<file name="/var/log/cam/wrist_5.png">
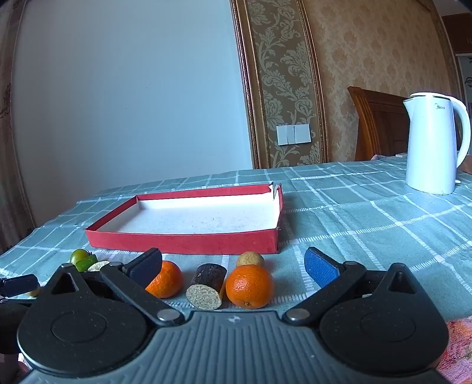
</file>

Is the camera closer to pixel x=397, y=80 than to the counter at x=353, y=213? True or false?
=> false
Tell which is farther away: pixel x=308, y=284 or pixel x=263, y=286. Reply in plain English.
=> Ranking pixel x=308, y=284 and pixel x=263, y=286 by depth, the farther comes out as pixel x=308, y=284.
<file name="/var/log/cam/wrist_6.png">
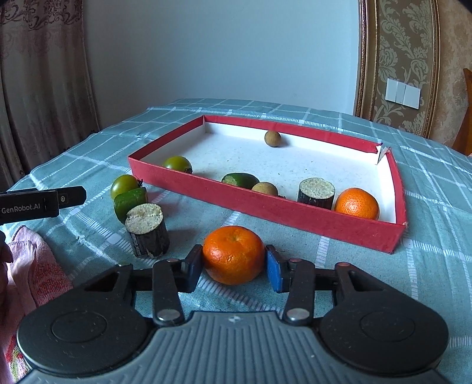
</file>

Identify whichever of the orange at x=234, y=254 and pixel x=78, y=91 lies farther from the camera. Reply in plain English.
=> Comparing the orange at x=234, y=254 with pixel x=78, y=91, the object at greater depth is pixel x=78, y=91.
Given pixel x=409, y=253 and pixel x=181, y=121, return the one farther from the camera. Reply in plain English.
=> Between pixel x=409, y=253 and pixel x=181, y=121, the greater distance from the camera belongs to pixel x=181, y=121.
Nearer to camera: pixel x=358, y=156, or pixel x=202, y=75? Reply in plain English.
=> Checking pixel x=358, y=156 against pixel x=202, y=75, the one with less depth is pixel x=358, y=156.
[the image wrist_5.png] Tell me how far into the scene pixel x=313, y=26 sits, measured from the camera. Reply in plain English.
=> The z-distance from the camera to pixel x=313, y=26 is 88.0 cm.
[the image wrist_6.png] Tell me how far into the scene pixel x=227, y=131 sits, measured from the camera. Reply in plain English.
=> Pixel x=227, y=131 appears at a camera distance of 37.6 cm.
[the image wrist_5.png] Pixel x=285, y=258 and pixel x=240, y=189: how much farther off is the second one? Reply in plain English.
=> Relative to pixel x=285, y=258, pixel x=240, y=189 is further back by 18.8 cm.
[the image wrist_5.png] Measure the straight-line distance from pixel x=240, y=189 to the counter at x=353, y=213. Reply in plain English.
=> Pixel x=240, y=189 and the counter at x=353, y=213 are 22.3 cm apart.
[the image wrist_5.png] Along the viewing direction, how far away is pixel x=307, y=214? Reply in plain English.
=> The range from the camera to pixel x=307, y=214 is 35.8 cm.
